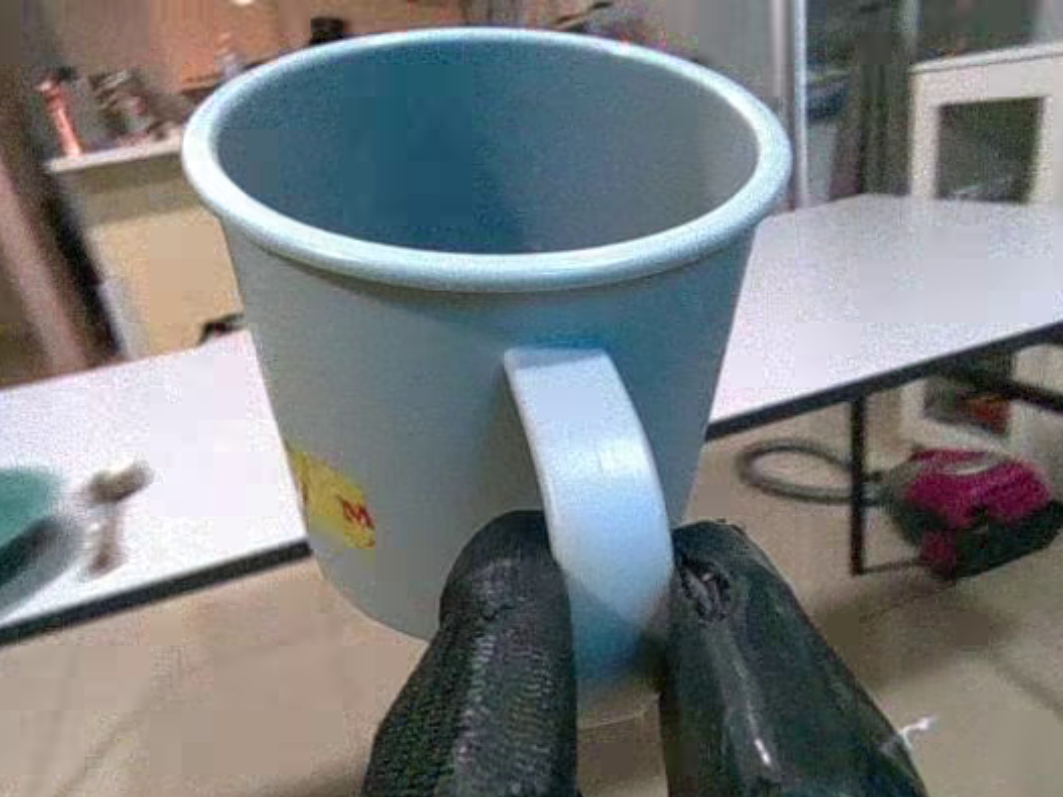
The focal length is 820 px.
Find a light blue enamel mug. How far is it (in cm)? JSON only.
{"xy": [489, 231], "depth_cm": 15.3}
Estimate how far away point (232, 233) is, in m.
0.096
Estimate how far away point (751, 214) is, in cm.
9.7
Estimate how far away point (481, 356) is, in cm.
9.0
